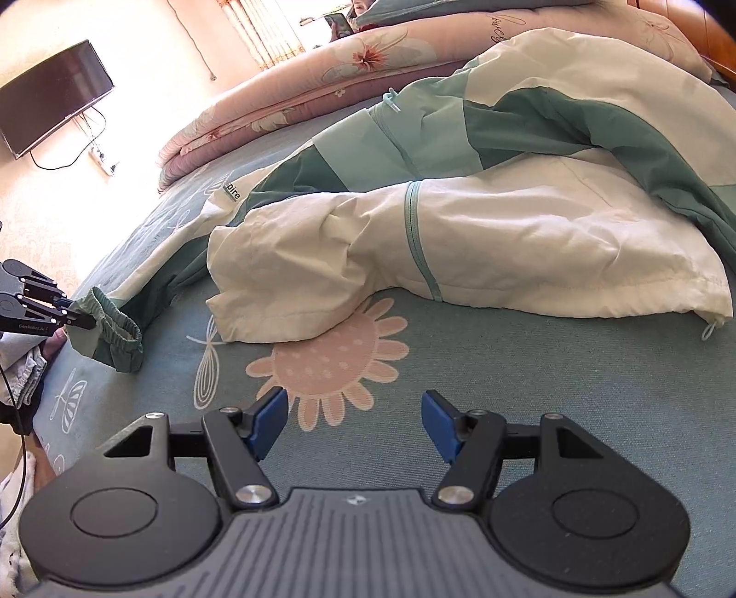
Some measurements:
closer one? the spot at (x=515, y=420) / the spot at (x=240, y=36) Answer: spot at (x=515, y=420)
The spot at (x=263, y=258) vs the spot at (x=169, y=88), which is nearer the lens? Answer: spot at (x=263, y=258)
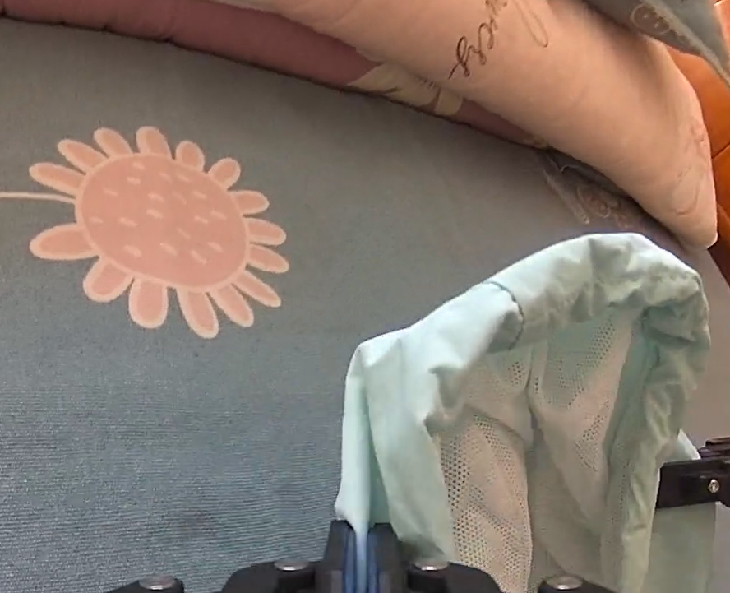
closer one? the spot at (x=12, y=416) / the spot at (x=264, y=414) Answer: spot at (x=12, y=416)
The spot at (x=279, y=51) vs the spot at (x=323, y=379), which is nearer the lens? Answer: spot at (x=323, y=379)
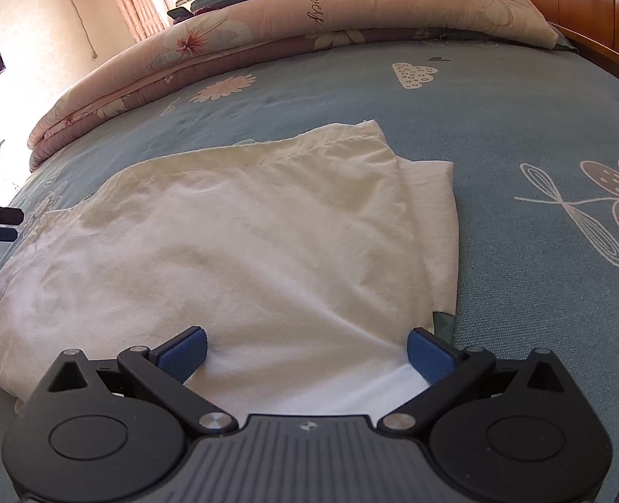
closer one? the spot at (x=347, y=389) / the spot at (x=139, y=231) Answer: spot at (x=347, y=389)
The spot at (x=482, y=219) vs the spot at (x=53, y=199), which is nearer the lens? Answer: spot at (x=482, y=219)
